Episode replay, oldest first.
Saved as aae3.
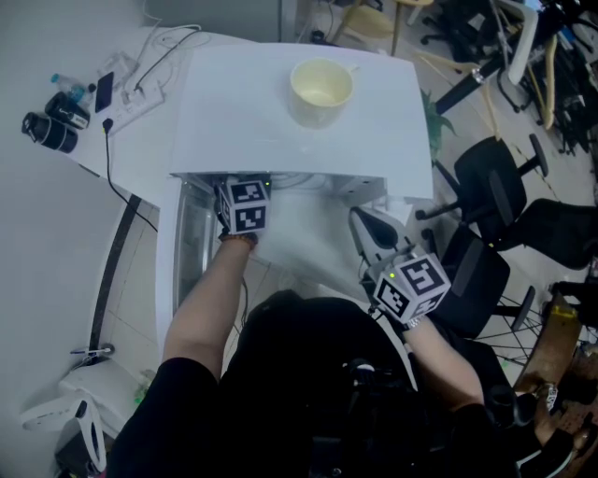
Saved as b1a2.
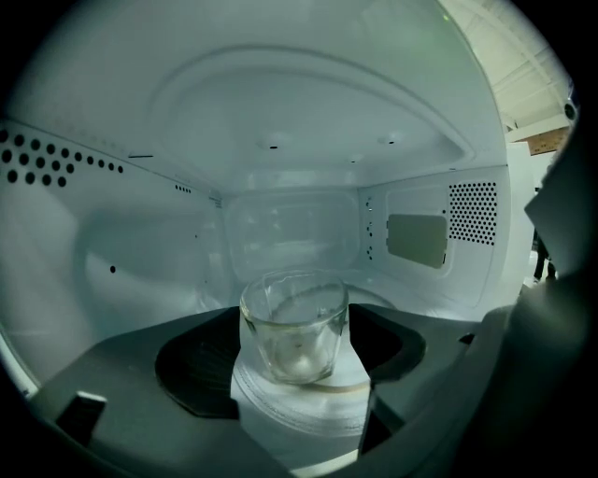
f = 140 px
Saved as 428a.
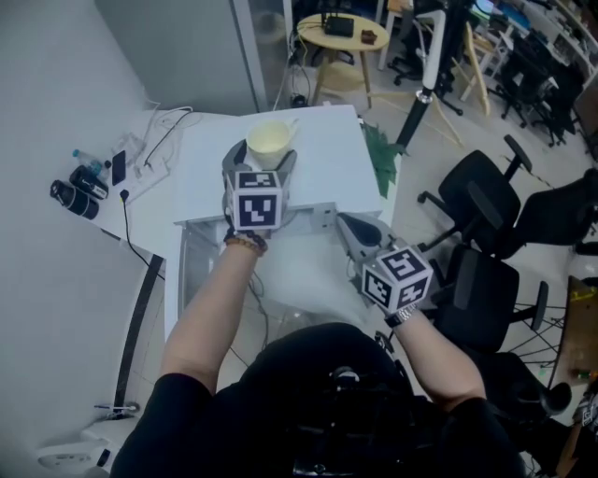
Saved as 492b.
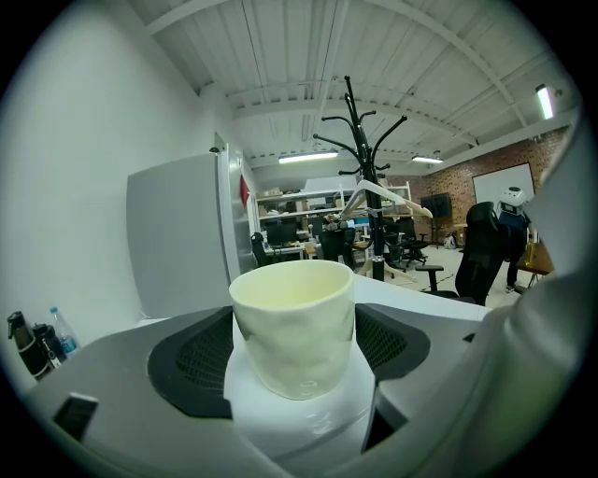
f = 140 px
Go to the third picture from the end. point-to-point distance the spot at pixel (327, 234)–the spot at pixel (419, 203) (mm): 173
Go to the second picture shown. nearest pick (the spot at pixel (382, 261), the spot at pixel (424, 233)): spot at pixel (424, 233)
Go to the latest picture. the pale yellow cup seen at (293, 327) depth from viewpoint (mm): 52
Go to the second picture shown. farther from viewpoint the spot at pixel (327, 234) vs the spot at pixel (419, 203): spot at pixel (327, 234)
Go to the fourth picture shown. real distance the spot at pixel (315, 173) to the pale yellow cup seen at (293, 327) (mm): 3762
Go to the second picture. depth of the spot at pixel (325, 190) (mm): 271
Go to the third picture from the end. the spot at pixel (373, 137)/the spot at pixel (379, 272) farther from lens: spot at pixel (379, 272)
